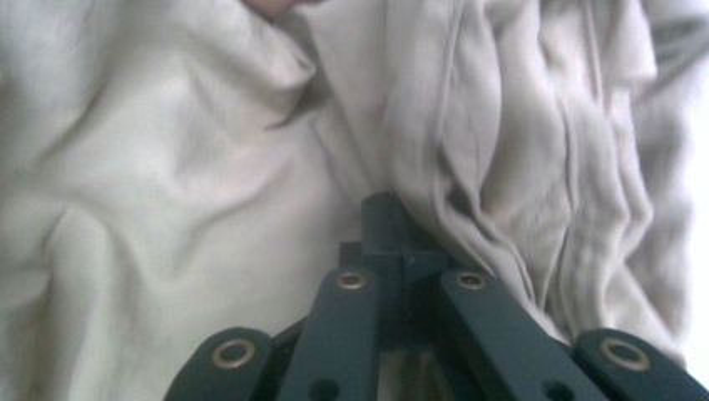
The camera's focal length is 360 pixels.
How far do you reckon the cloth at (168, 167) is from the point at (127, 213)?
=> ~1.6 centimetres.
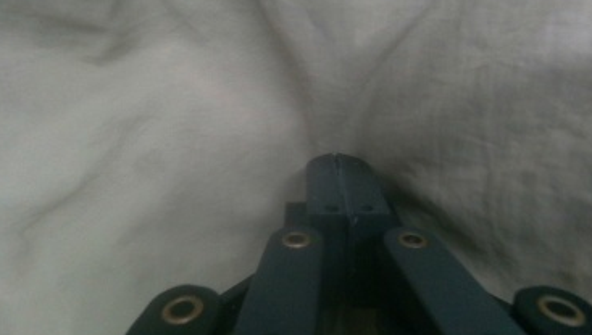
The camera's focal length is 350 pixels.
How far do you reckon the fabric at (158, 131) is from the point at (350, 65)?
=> ~6.7 centimetres.
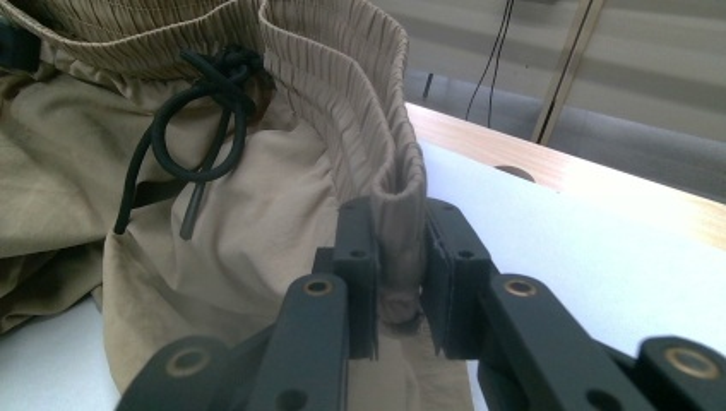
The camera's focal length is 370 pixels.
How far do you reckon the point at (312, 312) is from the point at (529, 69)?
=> ~147.2 centimetres.
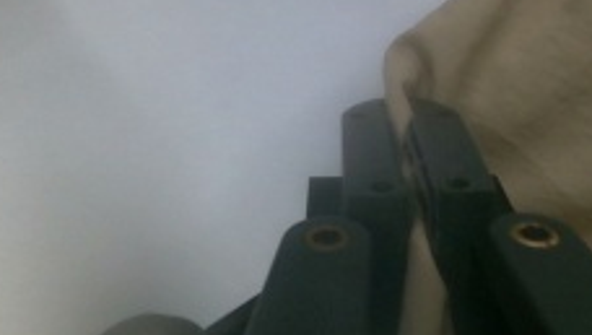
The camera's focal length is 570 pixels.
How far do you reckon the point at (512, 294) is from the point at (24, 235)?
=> ~10.4 centimetres.
